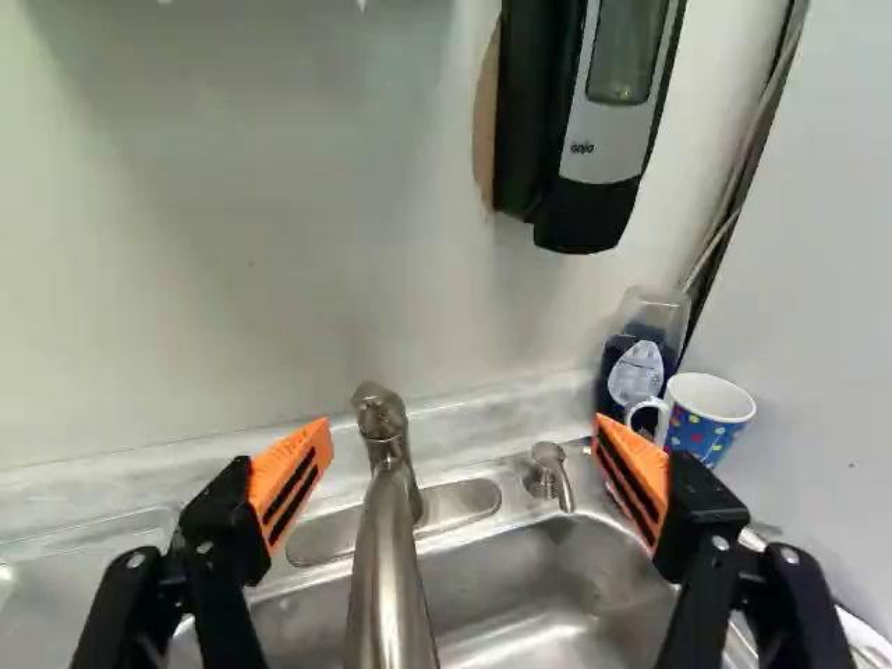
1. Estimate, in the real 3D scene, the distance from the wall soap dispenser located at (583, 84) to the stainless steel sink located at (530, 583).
approx. 550 millimetres
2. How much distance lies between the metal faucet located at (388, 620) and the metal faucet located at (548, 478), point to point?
approx. 313 millimetres
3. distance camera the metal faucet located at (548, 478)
approx. 430 millimetres
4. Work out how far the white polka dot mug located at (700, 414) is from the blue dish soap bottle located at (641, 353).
approx. 93 millimetres
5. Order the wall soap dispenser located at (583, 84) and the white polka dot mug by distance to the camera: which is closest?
the wall soap dispenser
